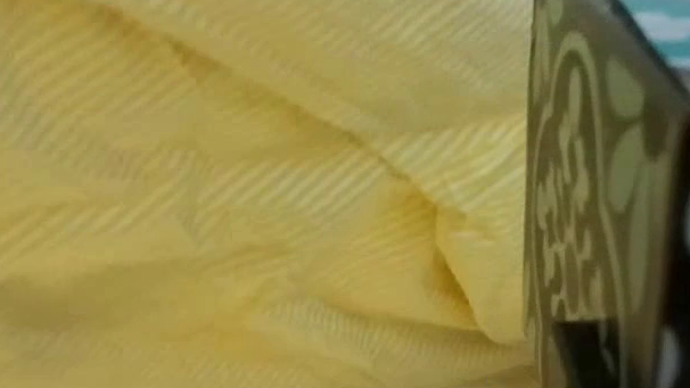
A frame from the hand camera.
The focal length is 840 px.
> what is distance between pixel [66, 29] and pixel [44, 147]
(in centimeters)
7.1 cm
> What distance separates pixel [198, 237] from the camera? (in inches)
19.4 in
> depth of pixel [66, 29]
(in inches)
14.0 in
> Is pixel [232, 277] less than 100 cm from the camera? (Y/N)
Y
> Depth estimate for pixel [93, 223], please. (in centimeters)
45.7 cm
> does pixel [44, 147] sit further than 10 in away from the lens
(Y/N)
Y
